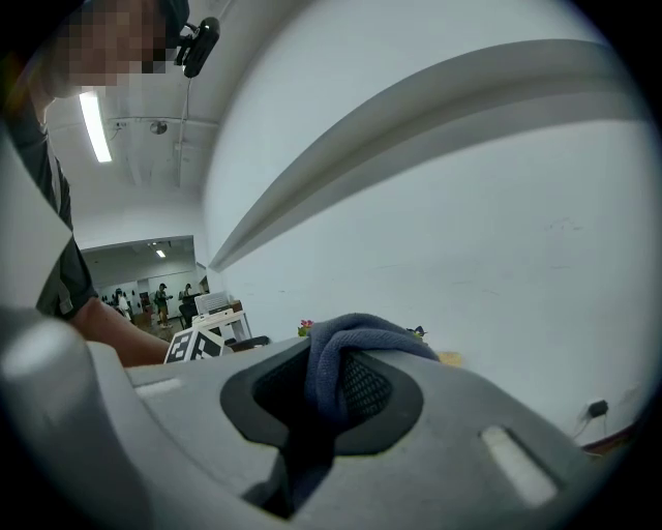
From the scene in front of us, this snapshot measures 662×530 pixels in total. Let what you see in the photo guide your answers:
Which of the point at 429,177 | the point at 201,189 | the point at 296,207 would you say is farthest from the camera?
the point at 201,189

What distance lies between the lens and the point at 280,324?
110.8 cm

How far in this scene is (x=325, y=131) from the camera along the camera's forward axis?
15.26 inches

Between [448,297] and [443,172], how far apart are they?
0.356 meters

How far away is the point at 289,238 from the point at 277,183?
1.018 feet

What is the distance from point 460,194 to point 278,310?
3.830 feet

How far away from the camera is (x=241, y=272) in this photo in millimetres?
1526

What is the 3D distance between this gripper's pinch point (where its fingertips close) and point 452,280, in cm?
44.6

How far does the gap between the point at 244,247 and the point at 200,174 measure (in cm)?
222.3

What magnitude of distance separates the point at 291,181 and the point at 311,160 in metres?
0.155

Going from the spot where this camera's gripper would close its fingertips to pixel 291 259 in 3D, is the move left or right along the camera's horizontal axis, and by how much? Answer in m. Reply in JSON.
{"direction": "left", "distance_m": 0.202}

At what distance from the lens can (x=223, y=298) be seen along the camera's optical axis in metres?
1.876

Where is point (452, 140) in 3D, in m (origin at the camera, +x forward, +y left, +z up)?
(0.298, -0.342, 0.337)

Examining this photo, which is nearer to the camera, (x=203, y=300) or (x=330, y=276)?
(x=330, y=276)

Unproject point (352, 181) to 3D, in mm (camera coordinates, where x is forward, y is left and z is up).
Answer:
(536, -87, 296)

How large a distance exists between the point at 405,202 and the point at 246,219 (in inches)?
35.57

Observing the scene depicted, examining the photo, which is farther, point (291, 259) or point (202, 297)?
point (202, 297)

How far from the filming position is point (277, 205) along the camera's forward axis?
2.754 feet

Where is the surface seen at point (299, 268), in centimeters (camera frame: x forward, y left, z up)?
(83.0, 15.6, -3.5)

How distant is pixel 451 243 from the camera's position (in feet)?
1.194

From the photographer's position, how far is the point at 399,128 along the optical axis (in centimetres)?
38.3

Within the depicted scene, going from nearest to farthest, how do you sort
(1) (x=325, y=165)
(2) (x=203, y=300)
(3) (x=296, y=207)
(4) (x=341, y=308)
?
(1) (x=325, y=165), (4) (x=341, y=308), (3) (x=296, y=207), (2) (x=203, y=300)

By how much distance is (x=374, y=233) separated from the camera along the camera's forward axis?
0.516m

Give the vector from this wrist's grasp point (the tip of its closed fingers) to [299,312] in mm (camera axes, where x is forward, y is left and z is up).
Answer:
(798, 167, -246)

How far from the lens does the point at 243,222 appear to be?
942mm

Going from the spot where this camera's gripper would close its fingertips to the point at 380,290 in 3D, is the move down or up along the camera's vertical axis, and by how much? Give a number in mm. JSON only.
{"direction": "down", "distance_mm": 47}

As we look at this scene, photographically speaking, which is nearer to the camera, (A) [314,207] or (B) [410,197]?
(B) [410,197]
